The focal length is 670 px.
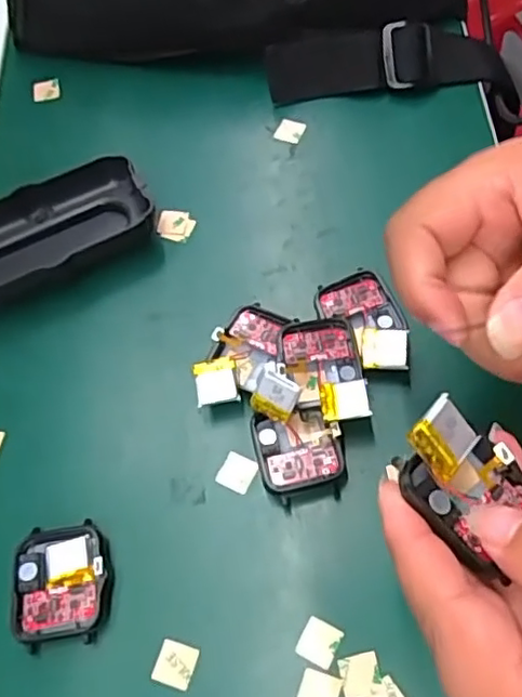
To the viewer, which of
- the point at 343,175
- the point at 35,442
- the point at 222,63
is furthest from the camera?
the point at 222,63

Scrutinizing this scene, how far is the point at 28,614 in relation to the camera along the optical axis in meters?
0.289

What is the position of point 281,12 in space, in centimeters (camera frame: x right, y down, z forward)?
(1.3, -19.3, 38.3)

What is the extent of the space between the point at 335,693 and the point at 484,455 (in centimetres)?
12.2

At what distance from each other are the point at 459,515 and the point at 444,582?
27 mm

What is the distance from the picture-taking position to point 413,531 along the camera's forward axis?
193mm

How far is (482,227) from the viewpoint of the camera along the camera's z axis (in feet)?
0.736

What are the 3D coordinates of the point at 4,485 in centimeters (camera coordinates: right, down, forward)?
(-11.5, 6.2, 32.2)

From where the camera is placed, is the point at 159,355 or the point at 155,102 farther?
the point at 155,102

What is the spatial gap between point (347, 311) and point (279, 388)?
61 mm

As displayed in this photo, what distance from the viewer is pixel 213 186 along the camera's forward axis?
0.391 metres

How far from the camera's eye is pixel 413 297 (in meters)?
0.219

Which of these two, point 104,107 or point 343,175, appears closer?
point 343,175

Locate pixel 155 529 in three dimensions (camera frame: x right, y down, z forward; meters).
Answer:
(-0.045, 0.080, 0.303)

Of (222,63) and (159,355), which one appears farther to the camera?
(222,63)

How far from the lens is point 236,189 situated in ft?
1.274

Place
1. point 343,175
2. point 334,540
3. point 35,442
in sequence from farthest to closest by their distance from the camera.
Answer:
point 343,175
point 35,442
point 334,540

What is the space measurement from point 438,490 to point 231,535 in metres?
0.127

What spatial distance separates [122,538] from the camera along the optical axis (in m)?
0.302

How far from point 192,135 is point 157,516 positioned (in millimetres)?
227

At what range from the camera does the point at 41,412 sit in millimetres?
338

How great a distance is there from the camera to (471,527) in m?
0.197

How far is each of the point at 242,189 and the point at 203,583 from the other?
0.214 meters
